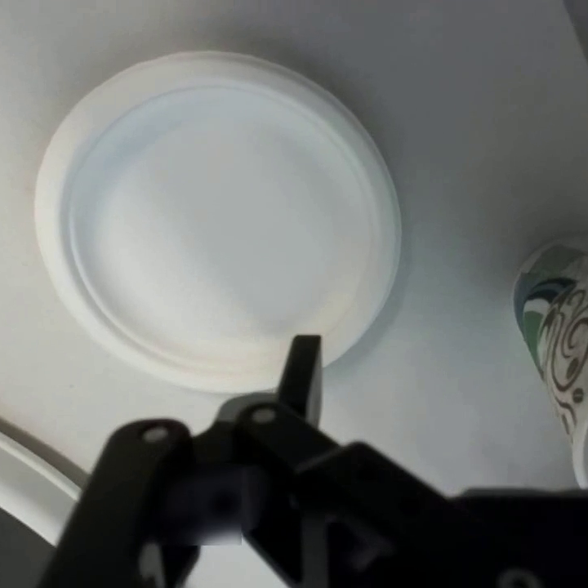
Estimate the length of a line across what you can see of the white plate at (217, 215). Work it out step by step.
True size ≈ 15.0 cm
Opposite edges: (56, 288), (377, 152)
Size in the image = sqrt((377 - 56)^2 + (288 - 152)^2) = 349 px
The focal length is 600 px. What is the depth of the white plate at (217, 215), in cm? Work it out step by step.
Depth = focal length * true size / size in the image = 600 * 15.0 / 349 = 25.8 cm
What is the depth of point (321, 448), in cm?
10.1
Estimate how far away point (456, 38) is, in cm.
24.4
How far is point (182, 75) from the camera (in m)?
0.239
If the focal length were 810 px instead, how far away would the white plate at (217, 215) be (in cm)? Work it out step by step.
Depth = focal length * true size / size in the image = 810 * 15.0 / 349 = 34.8 cm
